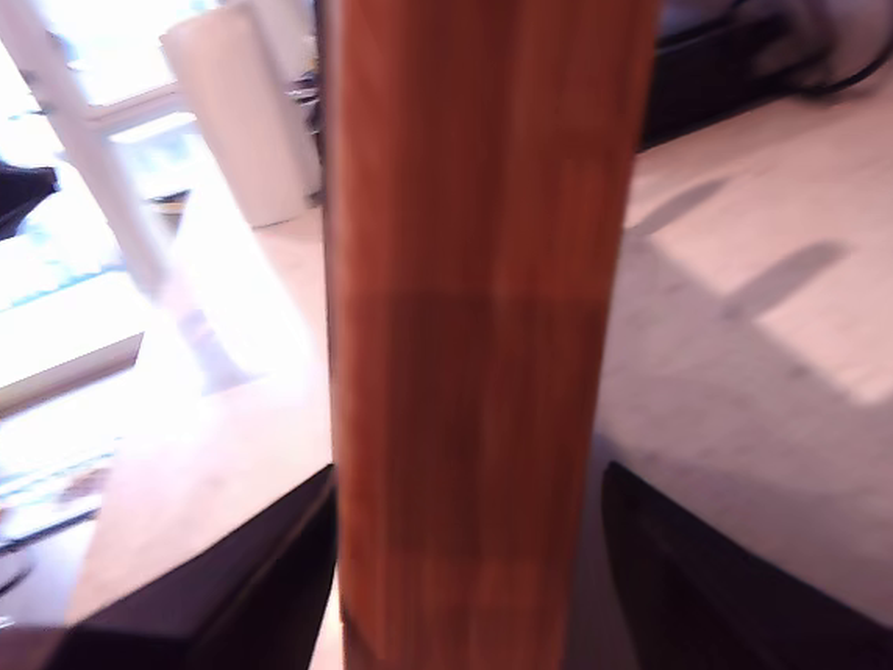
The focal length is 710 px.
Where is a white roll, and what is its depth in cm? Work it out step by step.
Position in the image: (250, 116)
Edge pixels: (205, 136), (288, 96)
Span in the image = √((288 − 205)² + (136 − 96)²) = 92 px
True span ≈ 9.9 cm
Depth = focal length × true span ÷ span in the image = 710 × 9.9 ÷ 92 = 76.4 cm
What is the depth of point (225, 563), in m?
0.093
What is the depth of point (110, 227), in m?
2.721
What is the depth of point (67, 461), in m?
2.279
